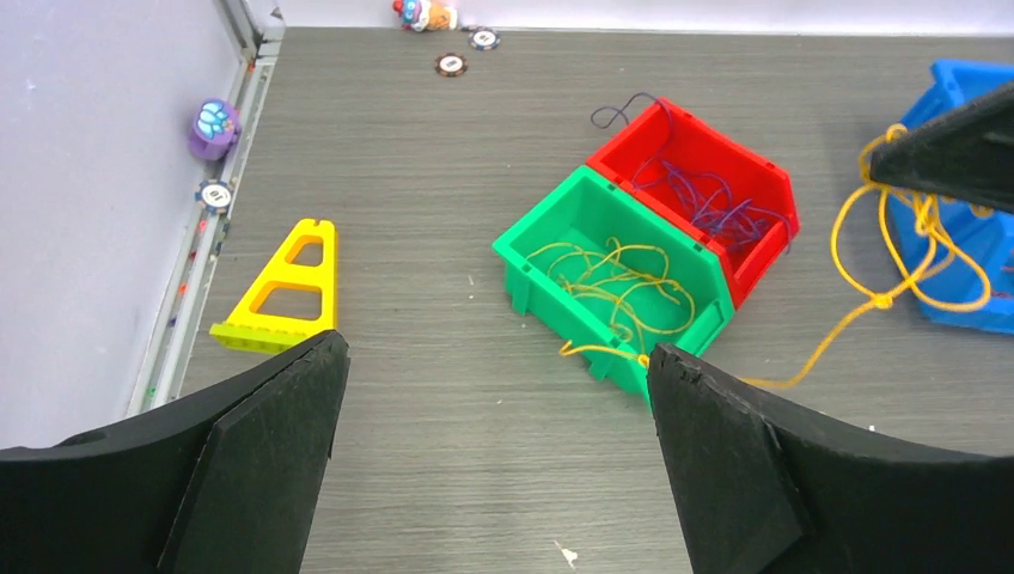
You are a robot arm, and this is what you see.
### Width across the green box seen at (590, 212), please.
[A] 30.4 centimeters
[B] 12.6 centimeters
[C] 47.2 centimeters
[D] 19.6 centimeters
[B]

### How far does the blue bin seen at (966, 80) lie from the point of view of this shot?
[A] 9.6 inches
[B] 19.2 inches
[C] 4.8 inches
[B]

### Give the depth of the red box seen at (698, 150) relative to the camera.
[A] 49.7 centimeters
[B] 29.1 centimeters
[A]

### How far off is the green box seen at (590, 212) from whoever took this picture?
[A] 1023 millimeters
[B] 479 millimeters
[B]

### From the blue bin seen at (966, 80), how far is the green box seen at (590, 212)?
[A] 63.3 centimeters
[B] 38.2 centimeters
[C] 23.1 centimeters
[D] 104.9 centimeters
[B]

